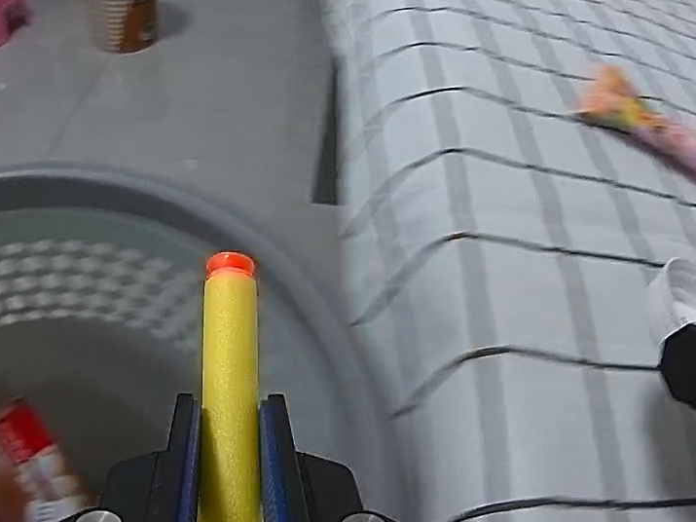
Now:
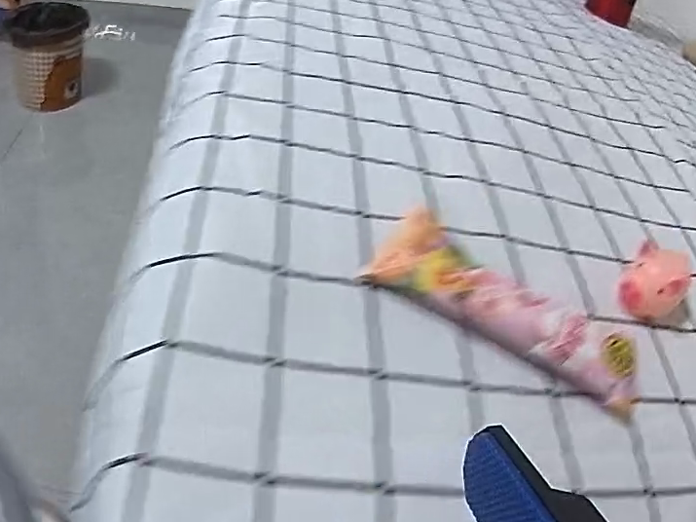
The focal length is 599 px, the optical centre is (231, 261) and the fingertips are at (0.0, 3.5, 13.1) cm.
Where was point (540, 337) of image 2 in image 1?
out of view
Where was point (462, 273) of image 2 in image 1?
[651, 115]
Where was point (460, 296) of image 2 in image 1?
[657, 129]
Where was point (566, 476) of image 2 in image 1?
out of view
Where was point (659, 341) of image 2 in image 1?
out of view
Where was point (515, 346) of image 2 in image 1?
out of view
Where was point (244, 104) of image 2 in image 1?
out of view
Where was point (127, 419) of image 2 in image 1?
[431, 213]
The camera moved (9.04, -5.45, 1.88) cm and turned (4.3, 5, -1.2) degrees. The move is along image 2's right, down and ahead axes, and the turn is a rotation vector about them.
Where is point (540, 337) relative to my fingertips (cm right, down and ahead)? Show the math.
Match in image 1: out of view, so can't triangulate
Depth ≈ 21.1 cm
Right of the camera ≈ 12.1 cm
Down from the camera ≈ 3.0 cm
Offset = (right, down, depth) − fingertips = (12.1, 3.0, 21.1) − (0.0, 3.5, 13.1) = (12.1, -0.5, 8.0) cm
Would the fingertips close on that exact spot? no
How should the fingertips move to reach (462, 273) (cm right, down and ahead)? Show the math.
Match in image 1: (651, 115)
Lens distortion: too large to triangulate
Depth ≈ 23.8 cm
Right of the camera ≈ 9.7 cm
Down from the camera ≈ 0.5 cm
Offset = (right, down, depth) − fingertips = (9.7, 0.5, 23.8) − (0.0, 3.5, 13.1) = (9.7, -3.0, 10.7) cm
Would the fingertips close on that exact spot? no
